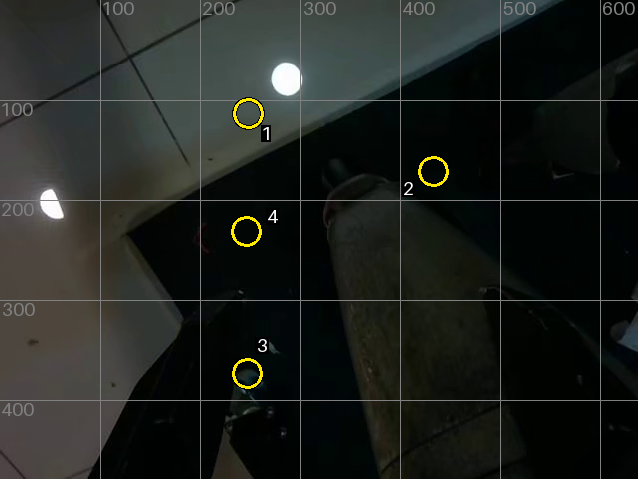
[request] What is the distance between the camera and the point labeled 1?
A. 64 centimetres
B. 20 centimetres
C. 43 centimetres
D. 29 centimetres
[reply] A.
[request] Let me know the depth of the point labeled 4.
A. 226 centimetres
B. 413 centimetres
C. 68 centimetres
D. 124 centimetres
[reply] C.
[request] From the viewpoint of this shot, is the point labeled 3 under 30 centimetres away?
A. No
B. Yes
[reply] A.
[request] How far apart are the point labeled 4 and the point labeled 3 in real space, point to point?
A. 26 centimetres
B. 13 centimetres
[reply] A.
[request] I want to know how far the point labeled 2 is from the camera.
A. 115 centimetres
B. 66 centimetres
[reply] B.
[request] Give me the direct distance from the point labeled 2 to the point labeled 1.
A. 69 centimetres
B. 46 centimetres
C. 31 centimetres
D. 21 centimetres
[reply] C.
